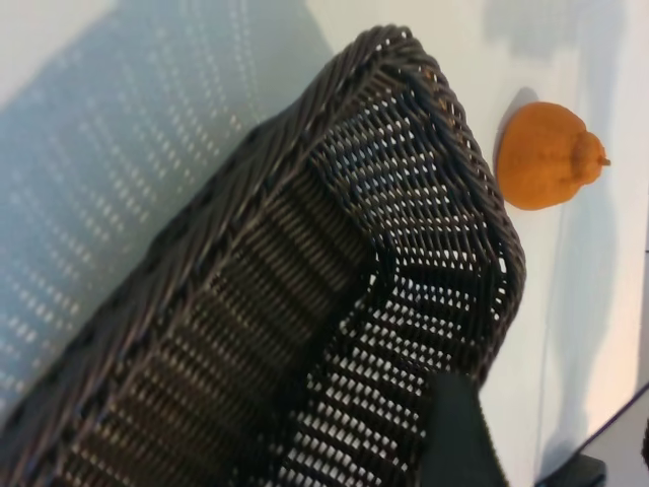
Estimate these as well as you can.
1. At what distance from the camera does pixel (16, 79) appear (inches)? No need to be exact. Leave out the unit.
8
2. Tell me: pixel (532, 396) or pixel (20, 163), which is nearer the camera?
pixel (20, 163)
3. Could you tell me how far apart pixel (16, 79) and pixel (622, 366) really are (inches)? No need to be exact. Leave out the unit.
35
